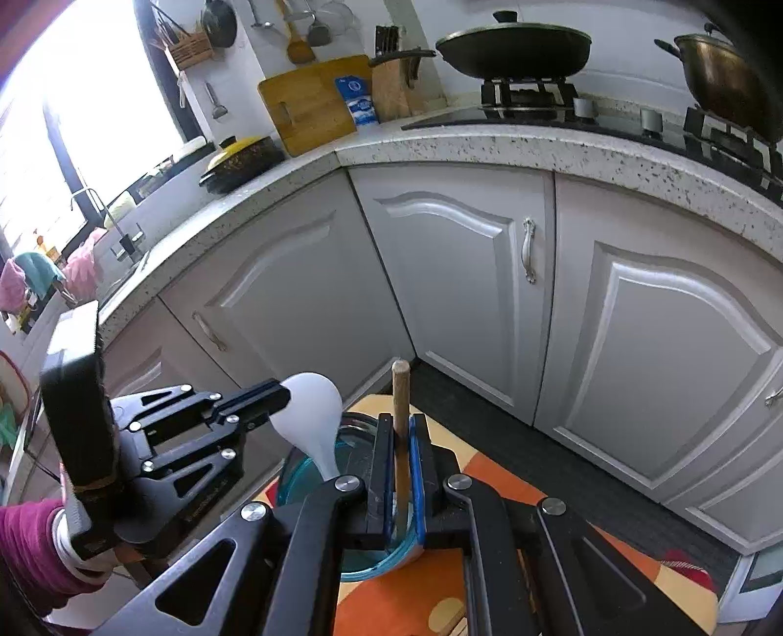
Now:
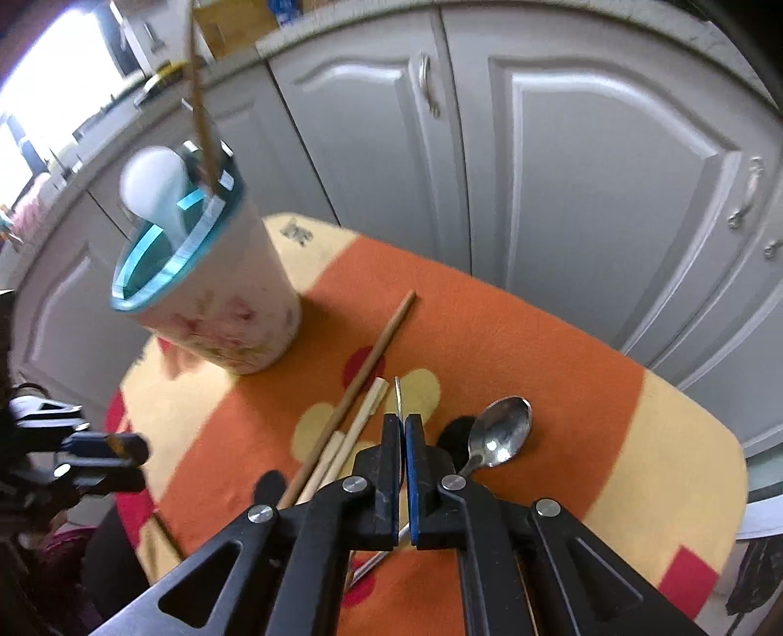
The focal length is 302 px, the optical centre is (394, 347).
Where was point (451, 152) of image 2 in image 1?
[540, 313]
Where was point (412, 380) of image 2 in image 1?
hidden
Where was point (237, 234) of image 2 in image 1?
hidden
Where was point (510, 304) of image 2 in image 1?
hidden
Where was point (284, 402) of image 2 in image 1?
[424, 591]
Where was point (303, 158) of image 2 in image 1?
[380, 274]
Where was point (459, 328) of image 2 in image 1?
hidden
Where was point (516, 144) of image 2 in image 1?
[602, 320]
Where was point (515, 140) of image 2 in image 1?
[602, 317]
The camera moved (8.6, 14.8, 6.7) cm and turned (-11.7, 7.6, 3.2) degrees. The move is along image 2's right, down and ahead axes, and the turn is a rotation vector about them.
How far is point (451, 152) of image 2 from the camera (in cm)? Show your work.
Match in image 1: (540, 313)
Lens distortion: too large to triangulate
Depth ≈ 41.0 cm
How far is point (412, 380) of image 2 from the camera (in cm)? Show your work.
Match in image 1: hidden, so can't triangulate
Depth ≈ 18.9 cm
